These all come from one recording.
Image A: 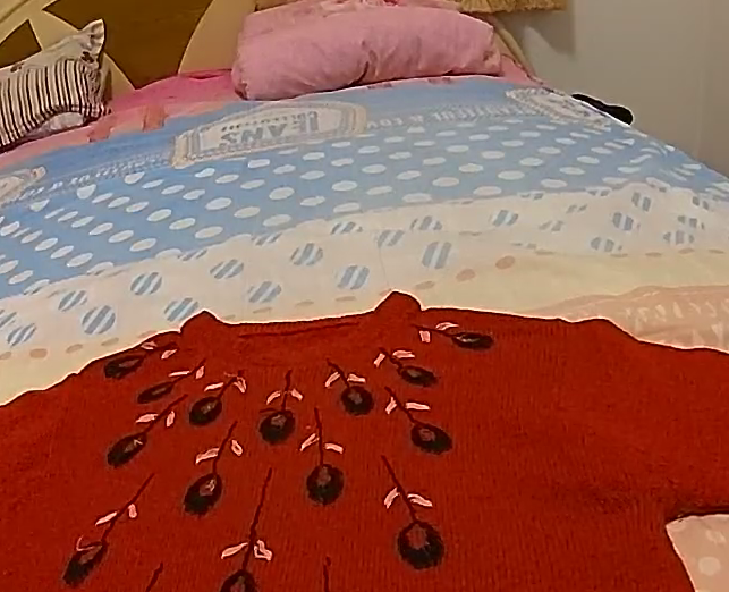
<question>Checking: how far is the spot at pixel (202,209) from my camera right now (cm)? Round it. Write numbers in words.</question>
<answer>Eighty centimetres</answer>
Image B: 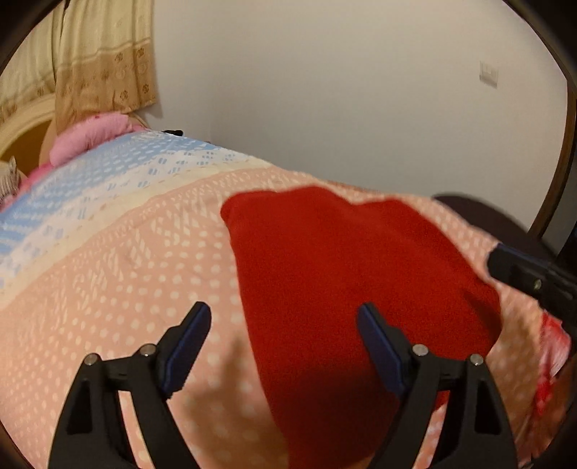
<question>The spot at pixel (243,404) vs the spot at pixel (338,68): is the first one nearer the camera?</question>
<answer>Yep</answer>
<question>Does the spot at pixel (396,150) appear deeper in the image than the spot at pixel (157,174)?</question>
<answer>Yep</answer>
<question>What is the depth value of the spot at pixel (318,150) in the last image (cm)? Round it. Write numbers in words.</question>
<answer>One hundred twenty-eight centimetres</answer>
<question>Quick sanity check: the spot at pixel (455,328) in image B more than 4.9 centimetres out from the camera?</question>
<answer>Yep</answer>
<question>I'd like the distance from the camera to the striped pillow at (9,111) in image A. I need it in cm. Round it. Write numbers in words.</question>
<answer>One hundred fifty-two centimetres</answer>
